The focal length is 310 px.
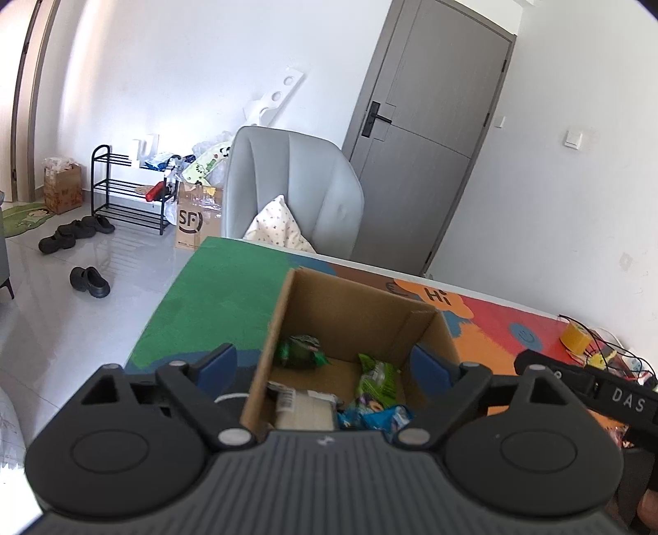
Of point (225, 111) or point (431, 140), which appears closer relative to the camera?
point (225, 111)

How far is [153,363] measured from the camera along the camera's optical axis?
10.12 inches

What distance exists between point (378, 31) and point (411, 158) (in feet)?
2.81

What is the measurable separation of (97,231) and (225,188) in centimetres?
154.0

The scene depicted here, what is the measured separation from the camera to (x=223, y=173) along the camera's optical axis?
1488 millimetres

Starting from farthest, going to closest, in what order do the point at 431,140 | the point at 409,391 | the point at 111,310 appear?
the point at 431,140 → the point at 111,310 → the point at 409,391

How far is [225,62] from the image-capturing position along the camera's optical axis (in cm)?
145.6

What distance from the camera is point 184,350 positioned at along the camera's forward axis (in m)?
0.28

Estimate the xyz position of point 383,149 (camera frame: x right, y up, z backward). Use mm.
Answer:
(363, 786, -1786)

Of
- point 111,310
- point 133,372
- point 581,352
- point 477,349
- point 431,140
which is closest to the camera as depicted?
point 133,372

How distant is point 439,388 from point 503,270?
1541mm

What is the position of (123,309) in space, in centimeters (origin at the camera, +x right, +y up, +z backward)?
(-93.4, -16.1, -120.0)

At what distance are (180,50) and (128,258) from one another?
4.384 feet

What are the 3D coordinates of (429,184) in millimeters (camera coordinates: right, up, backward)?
(696, 604, -1910)

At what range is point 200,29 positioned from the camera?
1.32 meters

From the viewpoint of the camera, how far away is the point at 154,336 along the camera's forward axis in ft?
0.93

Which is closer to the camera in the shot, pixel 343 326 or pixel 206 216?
pixel 343 326

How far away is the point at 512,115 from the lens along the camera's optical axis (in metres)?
1.43

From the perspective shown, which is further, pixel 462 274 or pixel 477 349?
pixel 462 274

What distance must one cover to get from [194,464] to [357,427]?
0.22 m

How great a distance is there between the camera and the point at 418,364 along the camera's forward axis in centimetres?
12.9

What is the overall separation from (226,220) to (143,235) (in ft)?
4.60

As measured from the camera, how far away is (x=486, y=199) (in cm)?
163.2
